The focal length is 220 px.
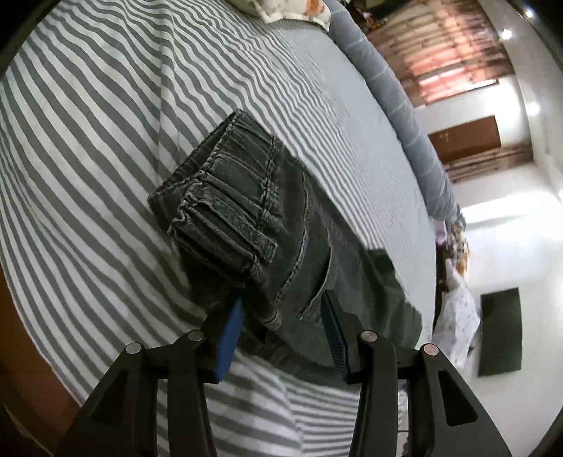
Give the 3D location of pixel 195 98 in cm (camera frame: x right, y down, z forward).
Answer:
(-8.5, -13.5, 16.7)

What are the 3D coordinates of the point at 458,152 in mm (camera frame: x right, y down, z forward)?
(2999, -1452, 2577)

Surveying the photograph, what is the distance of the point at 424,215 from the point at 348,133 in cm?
87.5

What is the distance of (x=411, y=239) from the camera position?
0.62 metres

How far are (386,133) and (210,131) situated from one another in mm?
762

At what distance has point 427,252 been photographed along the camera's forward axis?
34.87 inches

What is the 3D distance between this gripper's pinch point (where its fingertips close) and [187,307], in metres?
0.08

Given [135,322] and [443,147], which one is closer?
[135,322]

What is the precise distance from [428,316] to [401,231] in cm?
53.1

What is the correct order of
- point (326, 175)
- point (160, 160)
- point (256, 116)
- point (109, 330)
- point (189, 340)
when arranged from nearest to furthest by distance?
point (189, 340)
point (109, 330)
point (160, 160)
point (256, 116)
point (326, 175)

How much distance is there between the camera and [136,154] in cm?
12.8

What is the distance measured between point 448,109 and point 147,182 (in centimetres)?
384.9

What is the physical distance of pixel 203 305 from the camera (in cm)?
15.7

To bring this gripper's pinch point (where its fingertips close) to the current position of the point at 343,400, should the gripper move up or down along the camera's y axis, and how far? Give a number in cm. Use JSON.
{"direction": "down", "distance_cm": 22.5}

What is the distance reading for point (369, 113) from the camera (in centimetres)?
58.5

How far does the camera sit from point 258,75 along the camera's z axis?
23.4cm

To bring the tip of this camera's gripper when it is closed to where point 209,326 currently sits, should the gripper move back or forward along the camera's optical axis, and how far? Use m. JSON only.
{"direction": "back", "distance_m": 0.054}

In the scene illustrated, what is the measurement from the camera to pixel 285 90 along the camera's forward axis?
10.74 inches

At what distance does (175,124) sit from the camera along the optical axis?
0.15 metres

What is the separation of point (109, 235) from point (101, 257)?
0.057 feet

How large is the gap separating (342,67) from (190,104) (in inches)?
25.72

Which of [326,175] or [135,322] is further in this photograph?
[326,175]

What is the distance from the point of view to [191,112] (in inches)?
6.39

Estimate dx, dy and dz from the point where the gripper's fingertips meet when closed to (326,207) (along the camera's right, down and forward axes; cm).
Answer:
(5.5, -7.2, 13.8)

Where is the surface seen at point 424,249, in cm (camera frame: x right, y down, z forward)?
(61.8, 5.5, 80.3)

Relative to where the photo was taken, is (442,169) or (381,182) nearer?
(381,182)

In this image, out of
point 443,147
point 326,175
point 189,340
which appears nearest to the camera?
point 189,340
